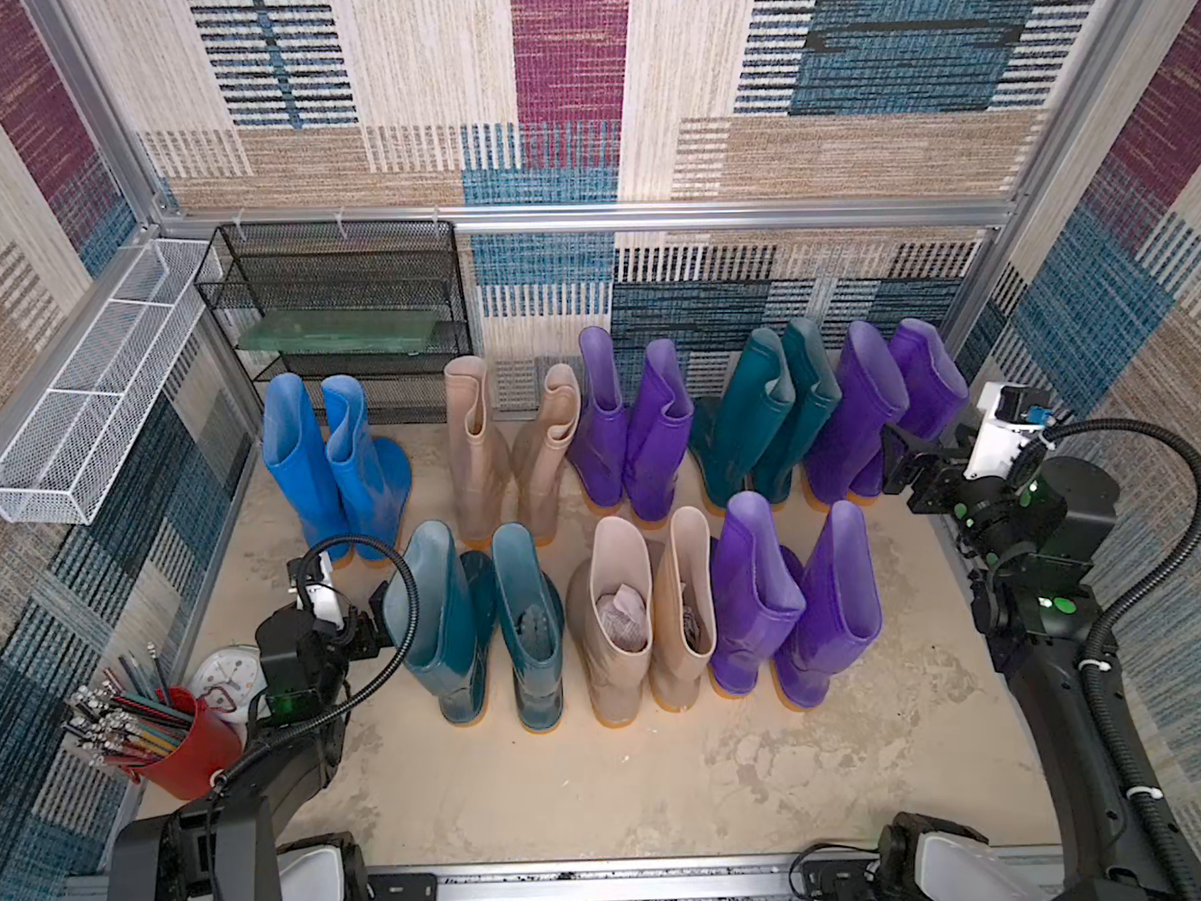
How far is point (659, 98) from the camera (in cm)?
85.5
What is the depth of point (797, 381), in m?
0.90
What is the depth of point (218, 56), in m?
0.80
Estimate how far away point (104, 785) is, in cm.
84.3
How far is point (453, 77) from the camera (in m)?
0.82
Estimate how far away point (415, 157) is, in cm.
90.6
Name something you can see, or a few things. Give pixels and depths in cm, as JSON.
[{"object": "bundle of pens", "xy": [119, 718], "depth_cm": 69.5}, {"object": "green tray on shelf", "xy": [281, 331], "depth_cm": 99.7}, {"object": "black wire mesh shelf", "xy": [384, 306], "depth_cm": 109.6}, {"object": "white wire mesh basket", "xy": [68, 447], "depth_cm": 73.0}]
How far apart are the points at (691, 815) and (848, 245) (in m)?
0.83
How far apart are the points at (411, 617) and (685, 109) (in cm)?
70.3
